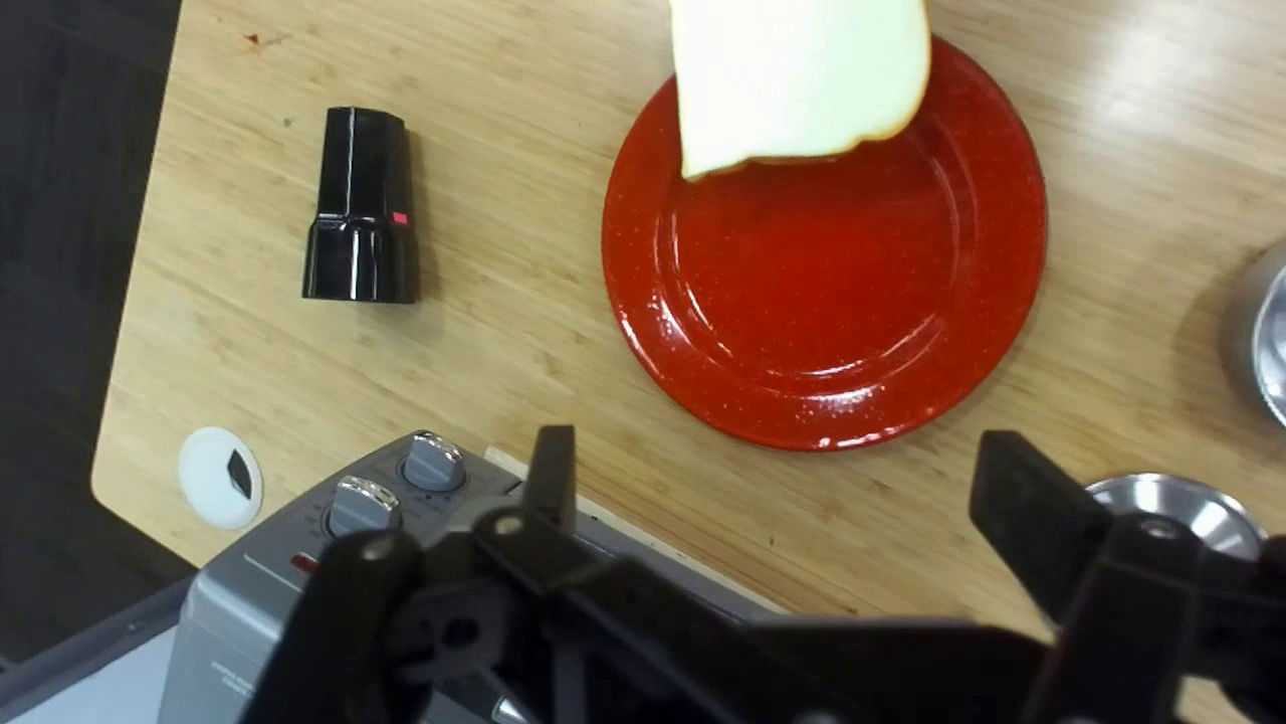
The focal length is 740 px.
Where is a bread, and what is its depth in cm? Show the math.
Pixel: (794, 70)
Endpoints: (679, 91), (928, 75)
Size in pixels = √((928 - 679)² + (91 - 75)²) = 250 px
Physical size ≈ 13.0 cm
Depth = focal length · physical size / size in pixels = 740 · 13.0 / 250 = 38.5 cm
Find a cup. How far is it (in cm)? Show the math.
Pixel: (360, 205)
Endpoints: (360, 302), (372, 109)
Size in pixels = √((372 - 360)² + (302 - 109)²) = 193 px
Physical size ≈ 13.0 cm
Depth = focal length · physical size / size in pixels = 740 · 13.0 / 193 = 49.8 cm
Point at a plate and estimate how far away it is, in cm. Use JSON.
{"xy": [825, 283], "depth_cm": 45.7}
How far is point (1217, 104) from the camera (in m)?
0.381
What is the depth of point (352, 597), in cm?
9.7
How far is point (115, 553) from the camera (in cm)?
207.3
